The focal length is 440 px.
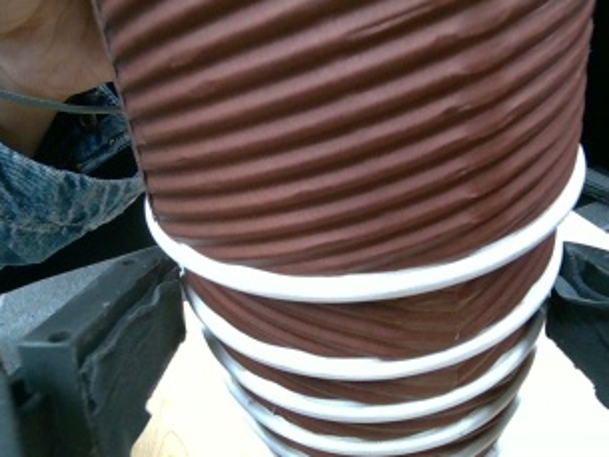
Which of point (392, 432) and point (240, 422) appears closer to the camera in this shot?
point (392, 432)

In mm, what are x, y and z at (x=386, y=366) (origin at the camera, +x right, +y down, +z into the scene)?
(12, 21, 64)

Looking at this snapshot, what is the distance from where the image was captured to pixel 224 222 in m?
0.059

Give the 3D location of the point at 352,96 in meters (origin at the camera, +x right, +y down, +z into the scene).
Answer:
(0.005, -0.014, 0.046)

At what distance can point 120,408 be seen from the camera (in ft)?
0.229

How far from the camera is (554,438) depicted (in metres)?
0.296

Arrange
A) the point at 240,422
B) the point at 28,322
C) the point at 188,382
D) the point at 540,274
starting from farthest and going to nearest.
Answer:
the point at 28,322 → the point at 188,382 → the point at 240,422 → the point at 540,274

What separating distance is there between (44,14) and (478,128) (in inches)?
6.58

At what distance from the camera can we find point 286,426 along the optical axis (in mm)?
80

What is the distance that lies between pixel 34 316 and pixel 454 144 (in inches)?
68.02

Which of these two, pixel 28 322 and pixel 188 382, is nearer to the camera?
pixel 188 382

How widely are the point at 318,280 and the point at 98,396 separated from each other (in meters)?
0.037

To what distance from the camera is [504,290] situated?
0.208ft

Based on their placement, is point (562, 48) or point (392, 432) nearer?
point (562, 48)

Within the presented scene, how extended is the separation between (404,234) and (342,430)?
4.3cm

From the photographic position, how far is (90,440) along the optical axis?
0.064 metres

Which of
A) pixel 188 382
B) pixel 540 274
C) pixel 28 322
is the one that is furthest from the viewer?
pixel 28 322

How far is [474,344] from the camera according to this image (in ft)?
0.214

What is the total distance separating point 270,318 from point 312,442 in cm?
3.0

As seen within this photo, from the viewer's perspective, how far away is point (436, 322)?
0.202ft

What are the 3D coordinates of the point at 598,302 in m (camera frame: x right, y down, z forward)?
(0.051, 0.013, 0.072)

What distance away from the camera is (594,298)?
76 mm

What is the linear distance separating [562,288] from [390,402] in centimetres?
4.0
